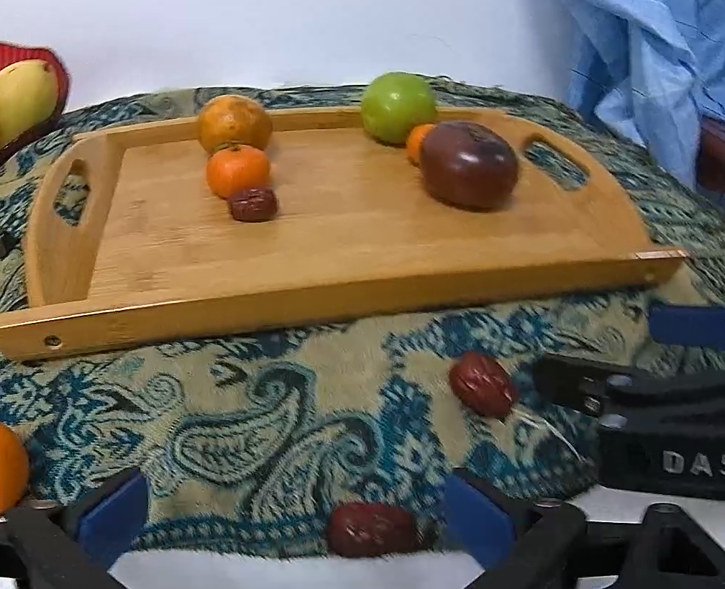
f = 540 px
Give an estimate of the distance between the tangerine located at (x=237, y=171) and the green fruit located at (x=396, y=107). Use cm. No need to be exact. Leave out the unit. 14
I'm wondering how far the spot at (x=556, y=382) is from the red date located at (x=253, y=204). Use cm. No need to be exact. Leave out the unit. 19
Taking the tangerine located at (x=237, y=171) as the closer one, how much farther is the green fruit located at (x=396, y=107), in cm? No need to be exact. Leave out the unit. 8
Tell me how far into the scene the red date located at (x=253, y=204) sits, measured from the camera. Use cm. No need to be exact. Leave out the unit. 30
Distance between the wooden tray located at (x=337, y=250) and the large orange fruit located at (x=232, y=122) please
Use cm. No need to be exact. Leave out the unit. 13
